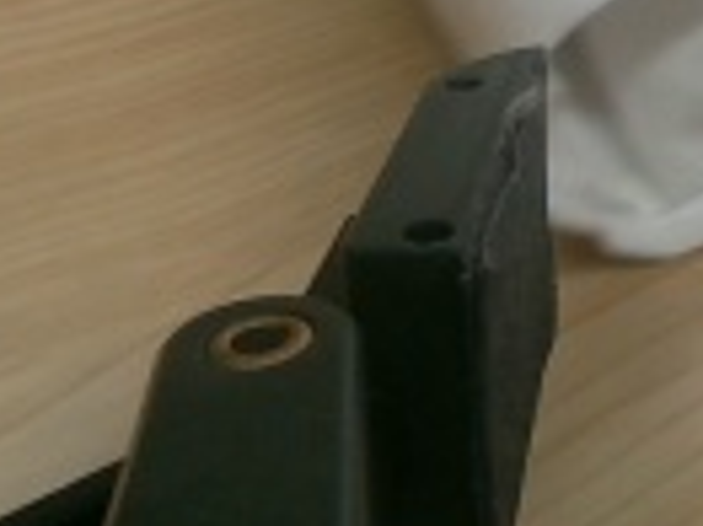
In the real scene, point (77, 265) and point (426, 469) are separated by 10.2 centimeters, point to point.
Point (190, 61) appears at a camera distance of 19.0 centimeters.
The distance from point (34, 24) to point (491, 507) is 13.9 centimeters.
